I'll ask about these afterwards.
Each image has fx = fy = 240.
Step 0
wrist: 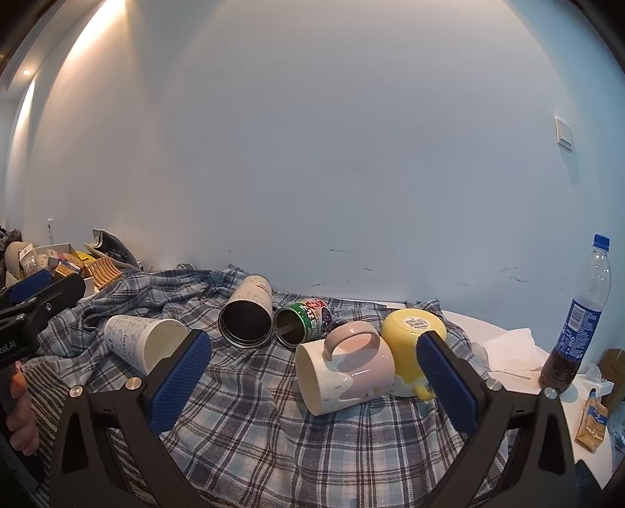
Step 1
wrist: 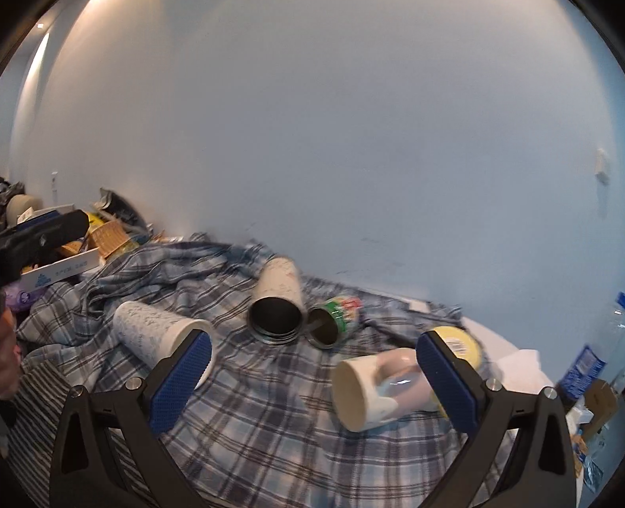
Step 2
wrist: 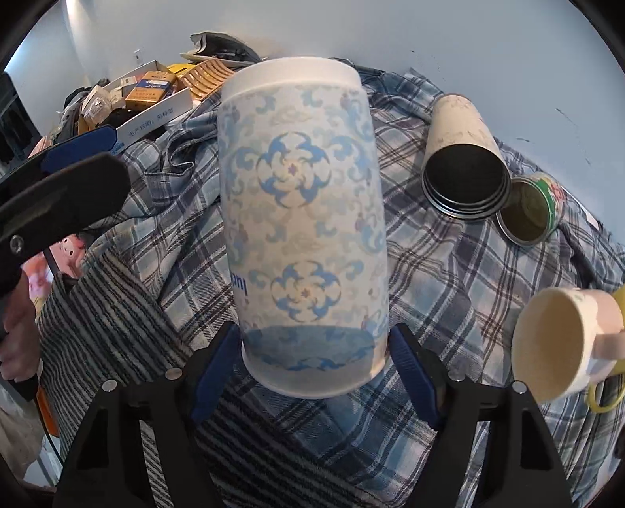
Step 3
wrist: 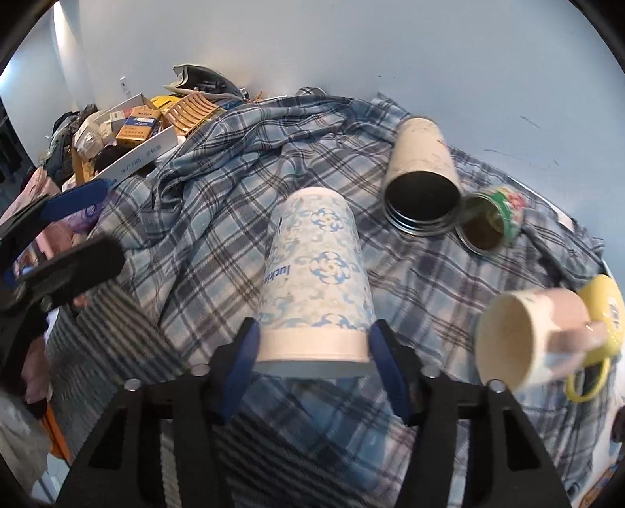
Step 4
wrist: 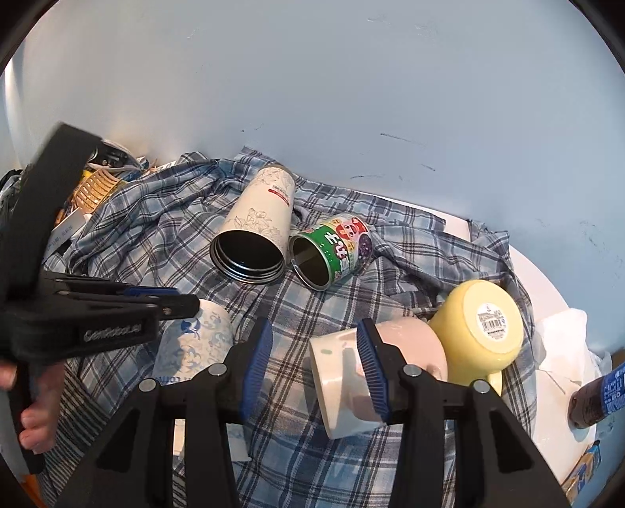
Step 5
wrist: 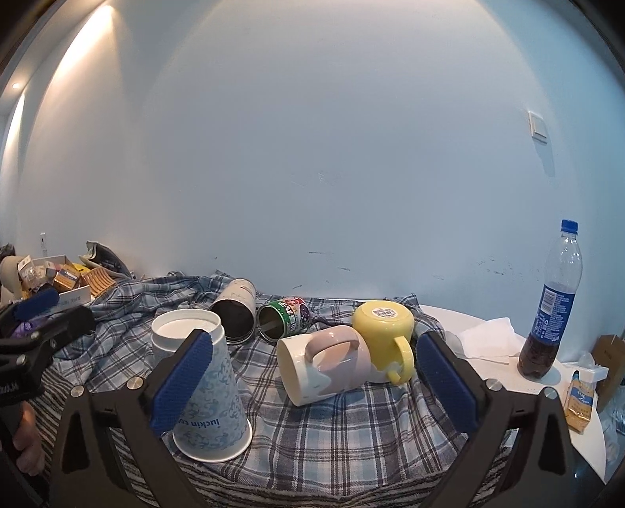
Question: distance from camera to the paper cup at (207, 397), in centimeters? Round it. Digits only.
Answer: 15

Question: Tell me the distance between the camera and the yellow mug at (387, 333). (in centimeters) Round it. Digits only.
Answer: 27

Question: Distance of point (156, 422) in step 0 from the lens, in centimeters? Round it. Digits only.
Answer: 5

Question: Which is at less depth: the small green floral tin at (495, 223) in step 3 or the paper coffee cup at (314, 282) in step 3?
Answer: paper coffee cup

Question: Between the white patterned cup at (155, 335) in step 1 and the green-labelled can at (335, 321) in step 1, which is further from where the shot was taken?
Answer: green-labelled can

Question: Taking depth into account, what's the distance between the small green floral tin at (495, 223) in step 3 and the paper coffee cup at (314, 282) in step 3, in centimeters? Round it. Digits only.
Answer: 20

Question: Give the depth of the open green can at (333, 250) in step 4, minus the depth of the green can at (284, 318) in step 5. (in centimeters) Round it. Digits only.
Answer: -14

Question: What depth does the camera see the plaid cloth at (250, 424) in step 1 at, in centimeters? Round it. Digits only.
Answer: 21

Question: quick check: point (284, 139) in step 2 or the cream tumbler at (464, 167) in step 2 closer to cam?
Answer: point (284, 139) in step 2

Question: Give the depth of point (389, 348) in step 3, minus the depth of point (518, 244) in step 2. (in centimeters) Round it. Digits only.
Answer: -9

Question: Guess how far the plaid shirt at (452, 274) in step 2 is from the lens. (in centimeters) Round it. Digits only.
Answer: 16

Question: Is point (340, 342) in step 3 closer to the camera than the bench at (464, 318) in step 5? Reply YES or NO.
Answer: YES

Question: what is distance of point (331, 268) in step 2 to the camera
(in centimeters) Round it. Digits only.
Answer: 8

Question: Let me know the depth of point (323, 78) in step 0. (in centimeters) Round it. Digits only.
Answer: 45

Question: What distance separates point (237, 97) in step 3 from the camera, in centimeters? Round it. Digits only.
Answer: 44

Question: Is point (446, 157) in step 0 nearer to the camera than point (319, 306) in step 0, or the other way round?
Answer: point (319, 306) in step 0

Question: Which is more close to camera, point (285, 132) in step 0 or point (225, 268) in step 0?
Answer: point (285, 132) in step 0

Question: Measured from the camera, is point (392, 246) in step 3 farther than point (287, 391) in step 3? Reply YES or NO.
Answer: YES

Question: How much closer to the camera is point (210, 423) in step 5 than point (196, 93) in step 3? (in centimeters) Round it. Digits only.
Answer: 23

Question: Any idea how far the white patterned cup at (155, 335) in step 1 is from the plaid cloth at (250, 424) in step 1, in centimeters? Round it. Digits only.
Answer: 14

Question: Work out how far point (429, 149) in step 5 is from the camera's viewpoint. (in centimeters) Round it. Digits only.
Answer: 50

